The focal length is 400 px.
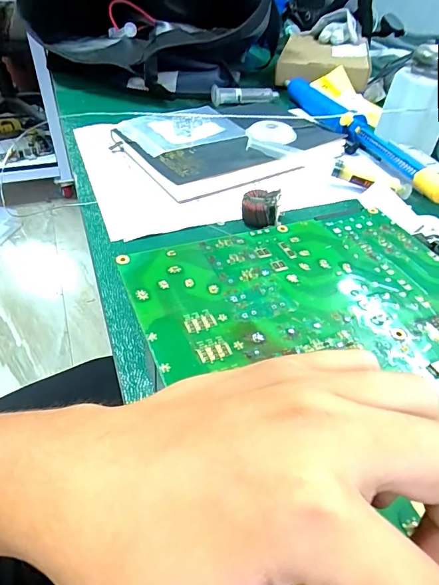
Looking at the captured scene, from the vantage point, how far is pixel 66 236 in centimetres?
157.3

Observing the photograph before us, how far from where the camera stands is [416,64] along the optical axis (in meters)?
0.40

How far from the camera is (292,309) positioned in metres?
0.21

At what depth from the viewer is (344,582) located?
87mm

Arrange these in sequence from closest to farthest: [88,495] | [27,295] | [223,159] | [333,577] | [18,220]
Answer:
[333,577]
[88,495]
[223,159]
[27,295]
[18,220]

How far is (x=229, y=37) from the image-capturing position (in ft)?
1.63

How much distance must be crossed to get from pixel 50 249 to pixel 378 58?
4.047ft

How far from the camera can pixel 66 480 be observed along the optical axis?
4.61 inches

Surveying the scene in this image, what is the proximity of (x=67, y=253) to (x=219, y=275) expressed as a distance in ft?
4.48

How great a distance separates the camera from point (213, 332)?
0.644 feet

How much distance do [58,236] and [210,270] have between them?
1.51m

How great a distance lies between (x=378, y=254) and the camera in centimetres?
25.6

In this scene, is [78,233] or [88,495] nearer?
[88,495]

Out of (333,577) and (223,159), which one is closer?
(333,577)

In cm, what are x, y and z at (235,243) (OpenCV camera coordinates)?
(1.0, -3.1, 25.1)

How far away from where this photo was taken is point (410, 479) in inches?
4.14

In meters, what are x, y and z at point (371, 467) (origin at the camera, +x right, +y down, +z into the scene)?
(0.040, 0.046, 0.104)

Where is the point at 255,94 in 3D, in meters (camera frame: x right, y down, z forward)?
(0.048, -0.264, 0.529)

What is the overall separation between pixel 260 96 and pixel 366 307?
1.369 ft

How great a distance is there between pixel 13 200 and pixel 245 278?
1693 millimetres

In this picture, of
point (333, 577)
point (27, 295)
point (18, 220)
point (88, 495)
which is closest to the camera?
point (333, 577)

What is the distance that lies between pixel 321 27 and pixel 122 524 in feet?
2.62

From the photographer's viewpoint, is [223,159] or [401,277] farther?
[223,159]
